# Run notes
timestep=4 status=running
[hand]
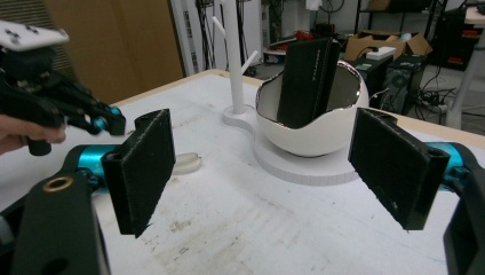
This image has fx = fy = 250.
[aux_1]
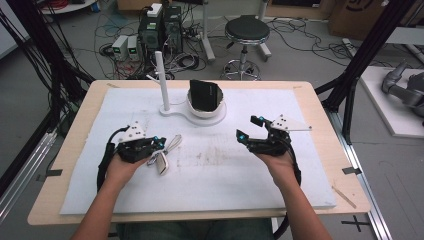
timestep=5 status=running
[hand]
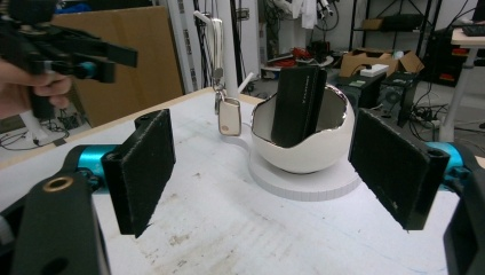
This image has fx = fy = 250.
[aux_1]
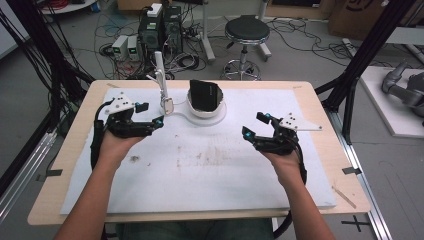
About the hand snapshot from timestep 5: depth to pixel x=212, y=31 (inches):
14.1
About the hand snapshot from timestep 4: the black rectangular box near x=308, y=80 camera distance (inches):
11.0
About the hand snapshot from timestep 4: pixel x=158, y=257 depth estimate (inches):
9.0
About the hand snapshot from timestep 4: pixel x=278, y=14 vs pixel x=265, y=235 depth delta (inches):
100.1
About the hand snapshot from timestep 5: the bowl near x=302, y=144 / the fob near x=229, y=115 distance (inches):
7.2
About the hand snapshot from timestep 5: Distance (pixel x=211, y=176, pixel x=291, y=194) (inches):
4.9
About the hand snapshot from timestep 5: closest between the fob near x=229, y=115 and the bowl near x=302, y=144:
bowl
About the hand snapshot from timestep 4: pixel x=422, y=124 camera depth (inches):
15.6
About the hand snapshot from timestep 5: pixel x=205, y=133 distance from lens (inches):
19.2
